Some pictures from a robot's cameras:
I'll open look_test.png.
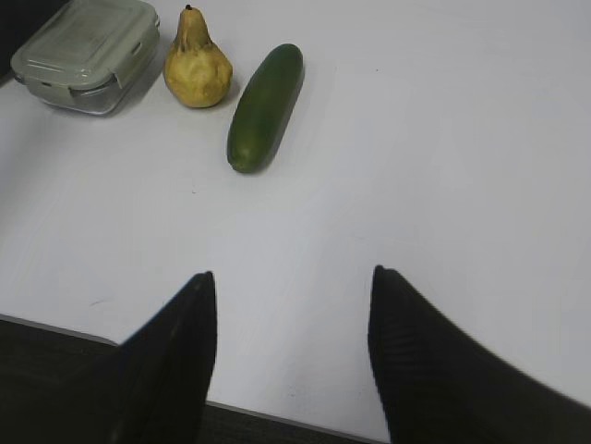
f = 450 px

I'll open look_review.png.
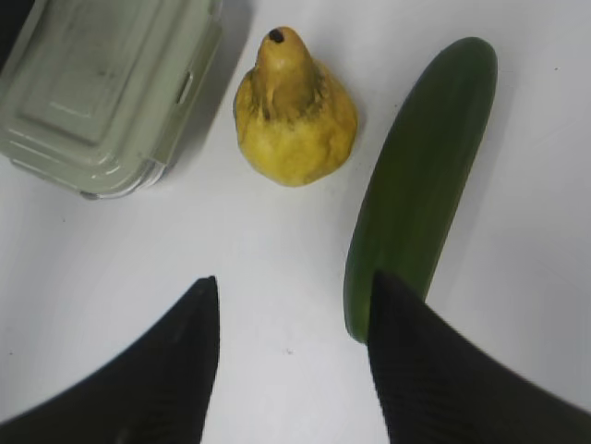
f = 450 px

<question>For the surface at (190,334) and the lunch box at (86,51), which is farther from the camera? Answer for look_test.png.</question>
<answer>The more distant is the lunch box at (86,51).</answer>
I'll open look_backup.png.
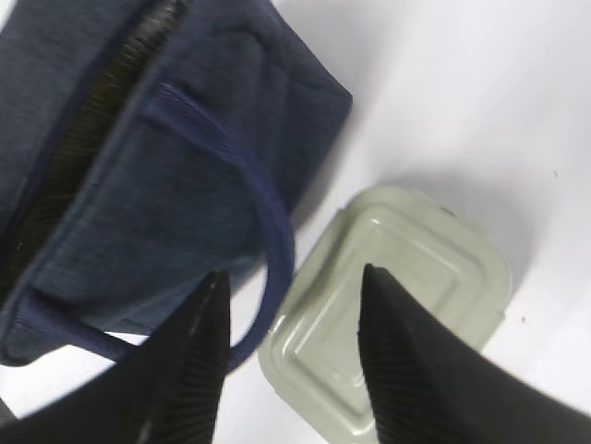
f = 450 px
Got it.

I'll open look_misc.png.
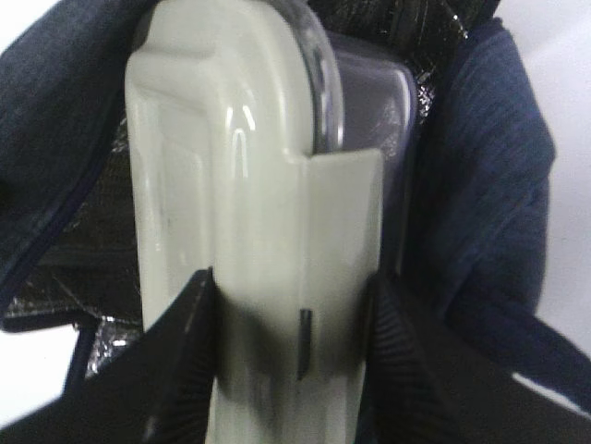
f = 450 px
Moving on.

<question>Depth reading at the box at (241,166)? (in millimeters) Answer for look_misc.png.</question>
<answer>Close to 92 mm.</answer>
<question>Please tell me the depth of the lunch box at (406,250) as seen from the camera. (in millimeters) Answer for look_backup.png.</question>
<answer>268 mm from the camera.</answer>
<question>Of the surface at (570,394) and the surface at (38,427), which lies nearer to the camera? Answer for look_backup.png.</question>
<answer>The surface at (38,427) is closer.</answer>
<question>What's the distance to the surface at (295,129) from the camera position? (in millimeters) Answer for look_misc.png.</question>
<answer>About 88 mm from the camera.</answer>
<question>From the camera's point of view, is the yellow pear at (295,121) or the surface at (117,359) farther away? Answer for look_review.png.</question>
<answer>Probably the yellow pear at (295,121).</answer>
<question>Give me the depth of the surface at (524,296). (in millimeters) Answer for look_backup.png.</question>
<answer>I'd estimate 291 mm.</answer>
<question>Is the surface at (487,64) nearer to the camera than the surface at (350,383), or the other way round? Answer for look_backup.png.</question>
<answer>That's the surface at (350,383).</answer>
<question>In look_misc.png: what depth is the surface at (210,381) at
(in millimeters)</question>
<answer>The surface at (210,381) sits about 101 mm away.</answer>
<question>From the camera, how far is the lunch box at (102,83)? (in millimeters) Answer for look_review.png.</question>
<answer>Around 251 mm.</answer>
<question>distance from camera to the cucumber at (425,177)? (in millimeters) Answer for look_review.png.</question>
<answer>I'd estimate 236 mm.</answer>
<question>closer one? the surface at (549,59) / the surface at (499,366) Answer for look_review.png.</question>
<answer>That's the surface at (499,366).</answer>
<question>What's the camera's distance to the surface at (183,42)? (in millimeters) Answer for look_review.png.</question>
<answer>Depth: 250 mm.</answer>
